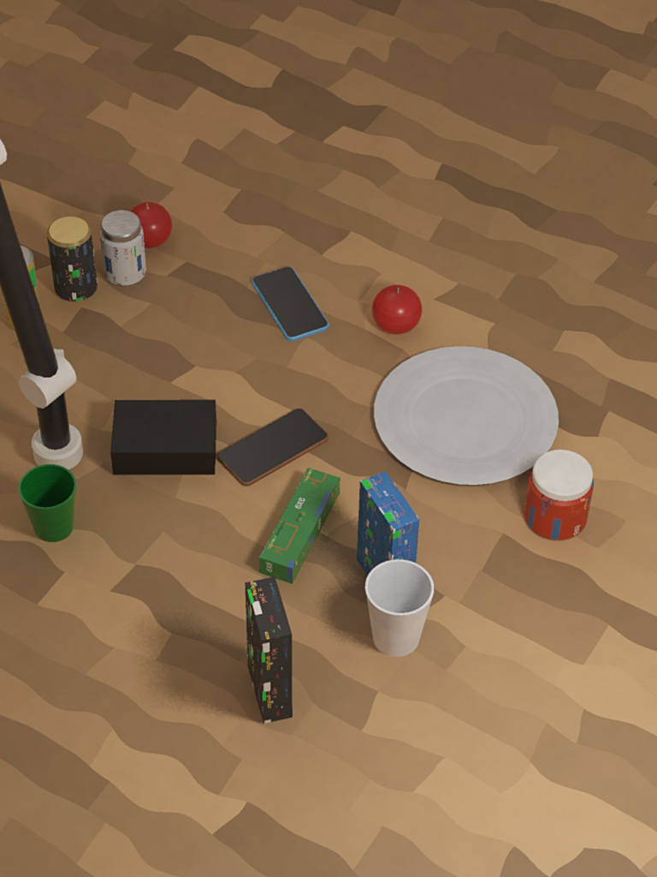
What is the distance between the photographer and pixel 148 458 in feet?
8.532

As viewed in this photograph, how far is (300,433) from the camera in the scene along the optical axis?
2672 millimetres

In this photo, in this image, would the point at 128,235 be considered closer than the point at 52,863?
No

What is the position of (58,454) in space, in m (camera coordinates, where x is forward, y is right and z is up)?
(2.606, -0.377, -0.022)

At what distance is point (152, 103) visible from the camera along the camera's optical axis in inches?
124.44

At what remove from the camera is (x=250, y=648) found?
92.66 inches

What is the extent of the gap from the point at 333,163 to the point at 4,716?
1.145 meters

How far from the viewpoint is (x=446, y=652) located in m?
2.440

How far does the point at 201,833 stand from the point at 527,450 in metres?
0.745

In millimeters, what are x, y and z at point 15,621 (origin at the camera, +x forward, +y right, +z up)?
(2463, -412, -241)

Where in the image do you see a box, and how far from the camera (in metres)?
(163,438), 2.608 metres

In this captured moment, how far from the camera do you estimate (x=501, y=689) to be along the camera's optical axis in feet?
7.886

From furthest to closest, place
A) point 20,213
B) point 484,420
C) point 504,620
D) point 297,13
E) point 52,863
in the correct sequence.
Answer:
point 297,13 > point 20,213 > point 484,420 > point 504,620 > point 52,863

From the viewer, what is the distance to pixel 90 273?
281.9cm

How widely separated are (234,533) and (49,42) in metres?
1.139

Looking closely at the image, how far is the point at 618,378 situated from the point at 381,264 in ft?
1.375

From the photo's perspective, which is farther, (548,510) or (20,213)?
(20,213)

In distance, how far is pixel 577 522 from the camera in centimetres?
253.7
